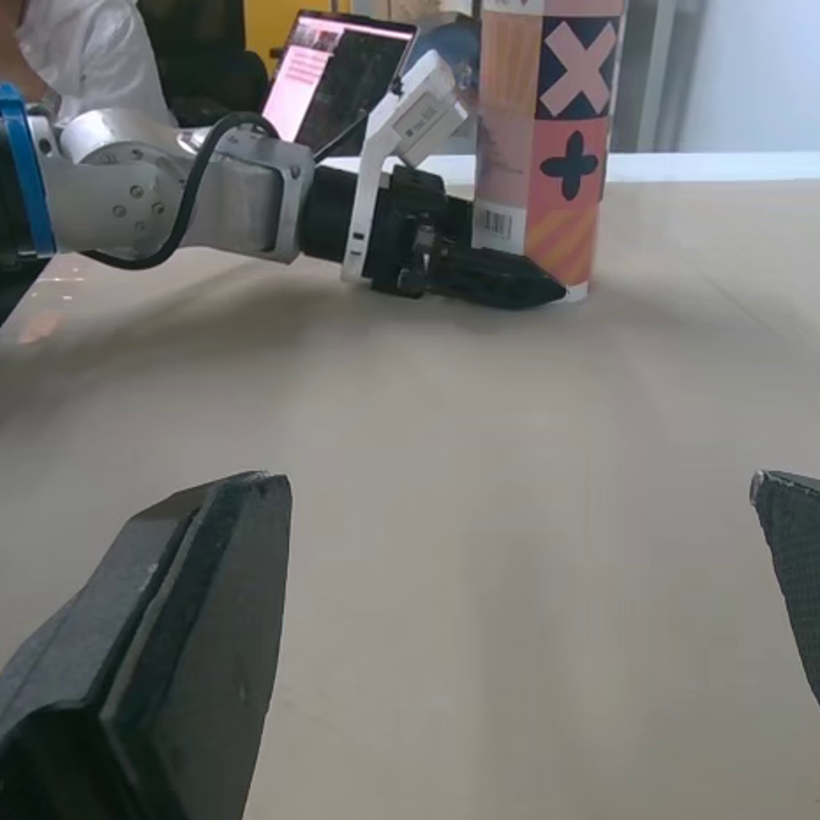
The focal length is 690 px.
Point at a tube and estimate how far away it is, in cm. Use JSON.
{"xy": [540, 133], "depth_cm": 32.8}
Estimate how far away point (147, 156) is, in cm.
31.8
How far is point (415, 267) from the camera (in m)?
0.360
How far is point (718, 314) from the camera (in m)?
0.373
